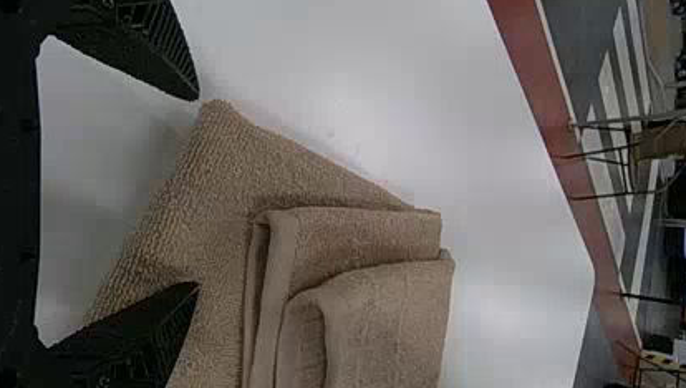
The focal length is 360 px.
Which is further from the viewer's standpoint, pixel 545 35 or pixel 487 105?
pixel 545 35

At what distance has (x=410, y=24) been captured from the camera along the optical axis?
1.032 feet

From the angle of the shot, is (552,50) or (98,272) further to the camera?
(552,50)

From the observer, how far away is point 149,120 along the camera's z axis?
0.582 ft

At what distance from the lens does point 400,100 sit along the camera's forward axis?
0.31 metres

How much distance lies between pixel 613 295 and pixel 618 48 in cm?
276.6

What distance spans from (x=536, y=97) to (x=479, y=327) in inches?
105.90

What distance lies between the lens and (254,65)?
0.21 meters

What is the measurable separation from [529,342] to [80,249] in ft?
1.78

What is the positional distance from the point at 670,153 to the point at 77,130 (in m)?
3.70

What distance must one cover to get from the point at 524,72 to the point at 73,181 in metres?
2.86

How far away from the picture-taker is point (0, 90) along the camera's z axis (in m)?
0.08

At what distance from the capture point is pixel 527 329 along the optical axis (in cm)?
49.7

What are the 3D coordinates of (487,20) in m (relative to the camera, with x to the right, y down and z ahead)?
(0.166, -0.199, 0.408)

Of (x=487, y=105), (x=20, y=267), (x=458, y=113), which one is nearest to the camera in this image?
(x=20, y=267)

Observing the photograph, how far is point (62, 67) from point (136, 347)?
0.12 metres

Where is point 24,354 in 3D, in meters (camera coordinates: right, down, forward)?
(-0.076, 0.038, 0.085)

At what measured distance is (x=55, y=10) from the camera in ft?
0.30

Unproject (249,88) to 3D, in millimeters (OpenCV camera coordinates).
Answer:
(-56, -63, 214)

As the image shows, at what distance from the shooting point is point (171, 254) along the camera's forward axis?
0.18m

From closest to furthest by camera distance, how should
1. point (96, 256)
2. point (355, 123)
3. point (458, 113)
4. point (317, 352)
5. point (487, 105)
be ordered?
1. point (96, 256)
2. point (317, 352)
3. point (355, 123)
4. point (458, 113)
5. point (487, 105)

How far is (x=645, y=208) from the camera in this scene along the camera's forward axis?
198.23 inches
